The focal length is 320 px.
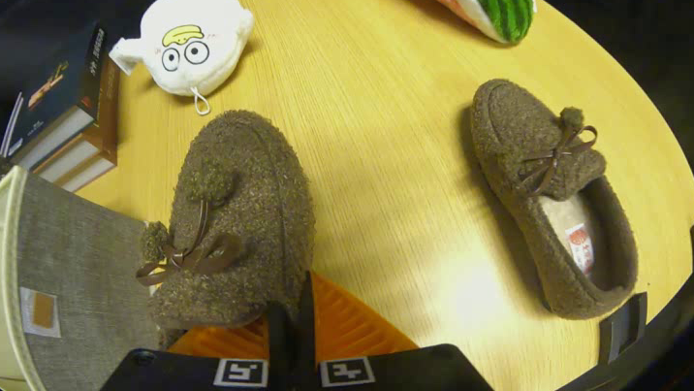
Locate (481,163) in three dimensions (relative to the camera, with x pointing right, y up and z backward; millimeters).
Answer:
(118, 27, -260)

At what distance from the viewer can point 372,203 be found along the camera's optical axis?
29.0cm

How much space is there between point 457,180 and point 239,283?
226 millimetres

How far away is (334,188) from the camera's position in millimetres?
302

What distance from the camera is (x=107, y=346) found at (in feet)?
0.579

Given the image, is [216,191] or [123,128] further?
[123,128]

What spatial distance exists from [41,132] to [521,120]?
0.512 meters

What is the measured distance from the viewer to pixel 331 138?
1.058 feet

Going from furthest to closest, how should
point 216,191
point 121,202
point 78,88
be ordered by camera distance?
point 121,202 → point 78,88 → point 216,191

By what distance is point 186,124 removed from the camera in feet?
1.207

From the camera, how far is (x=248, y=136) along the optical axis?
0.157m

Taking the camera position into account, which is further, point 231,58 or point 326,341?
point 231,58

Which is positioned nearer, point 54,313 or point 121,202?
point 54,313

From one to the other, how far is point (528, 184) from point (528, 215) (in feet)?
0.085

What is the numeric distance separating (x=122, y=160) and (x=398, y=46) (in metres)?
0.421

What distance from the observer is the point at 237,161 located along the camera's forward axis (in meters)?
0.148

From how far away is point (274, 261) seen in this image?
0.125 meters

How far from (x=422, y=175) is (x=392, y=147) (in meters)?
0.044

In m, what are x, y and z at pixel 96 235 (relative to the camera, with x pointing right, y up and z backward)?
(-0.219, -0.052, -0.221)

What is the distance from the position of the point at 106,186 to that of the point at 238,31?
1.019 ft

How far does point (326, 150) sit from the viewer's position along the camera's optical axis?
0.319 meters

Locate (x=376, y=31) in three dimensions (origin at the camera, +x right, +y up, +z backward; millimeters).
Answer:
(48, 247, -373)

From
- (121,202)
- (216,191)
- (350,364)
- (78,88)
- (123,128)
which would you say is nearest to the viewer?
(350,364)
